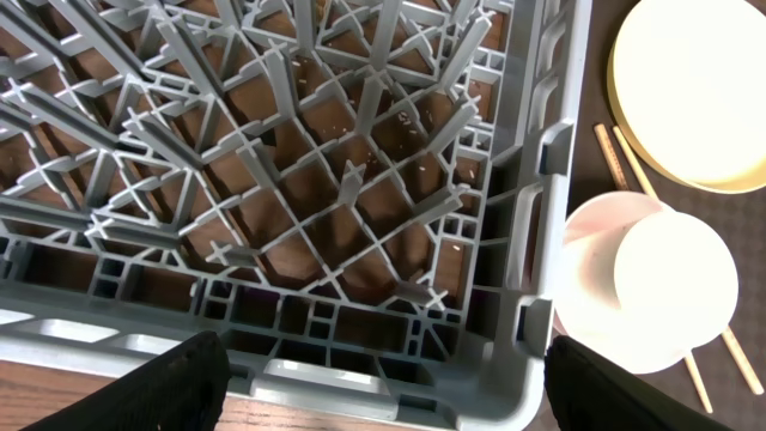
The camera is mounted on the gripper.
the grey rack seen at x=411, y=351 z-depth	26.6 centimeters
L/R offset from the jaws to the chopstick seen at x=735, y=348	28.4 centimeters right
the grey rack side relative to gripper (left/right)	Right
the chopstick seen at x=735, y=348 approach depth from the jaw tips	16.3 centimeters
